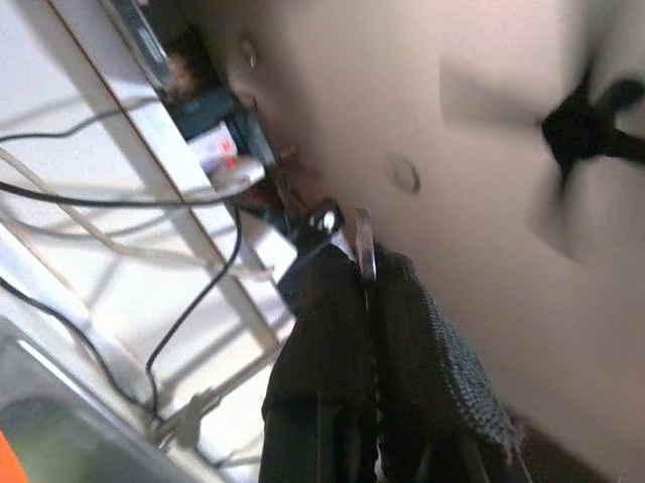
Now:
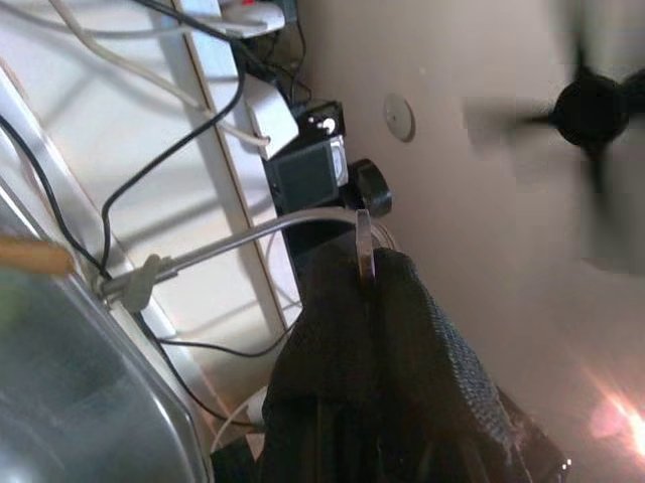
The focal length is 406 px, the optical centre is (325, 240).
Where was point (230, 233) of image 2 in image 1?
[260, 351]
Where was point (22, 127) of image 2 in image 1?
[73, 313]
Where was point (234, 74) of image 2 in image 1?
[232, 224]
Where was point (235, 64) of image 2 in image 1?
[231, 217]
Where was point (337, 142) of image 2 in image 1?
[338, 236]
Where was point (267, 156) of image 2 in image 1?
[275, 281]
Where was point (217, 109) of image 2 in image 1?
[225, 258]
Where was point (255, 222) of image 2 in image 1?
[280, 335]
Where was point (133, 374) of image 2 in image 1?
out of view
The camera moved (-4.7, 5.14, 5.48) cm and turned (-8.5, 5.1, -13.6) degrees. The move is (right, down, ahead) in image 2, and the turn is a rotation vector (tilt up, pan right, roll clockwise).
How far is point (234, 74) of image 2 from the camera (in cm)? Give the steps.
Same point in image 1: (232, 224)
Lens distortion: small
Corrected for the turn = (232, 224) rotated by (8.5, -5.1, 13.6) degrees = (205, 135)
Shift in y = 135 − 74 = 61 px
Pixels from centre = 135 − 240 = -105 px
Depth = (focal length × move down − pixels from centre × move ahead) ÷ shift = (406 × 5.14 − (-105) × 5.48) ÷ 61 = (2086.84 − (-575.4)) ÷ 61 = 2662.24 ÷ 61 = 43.6 cm
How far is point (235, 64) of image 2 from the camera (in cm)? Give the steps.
Same point in image 1: (231, 217)
Lens distortion: small
Corrected for the turn = (231, 217) rotated by (8.5, -5.1, 13.6) degrees = (205, 128)
Shift in y = 128 − 64 = 64 px
Pixels from centre = 128 − 240 = -112 px
Depth = (focal length × move down − pixels from centre × move ahead) ÷ shift = (406 × 5.14 − (-112) × 5.48) ÷ 64 = (2086.84 − (-613.76)) ÷ 64 = 2700.6 ÷ 64 = 42.2 cm
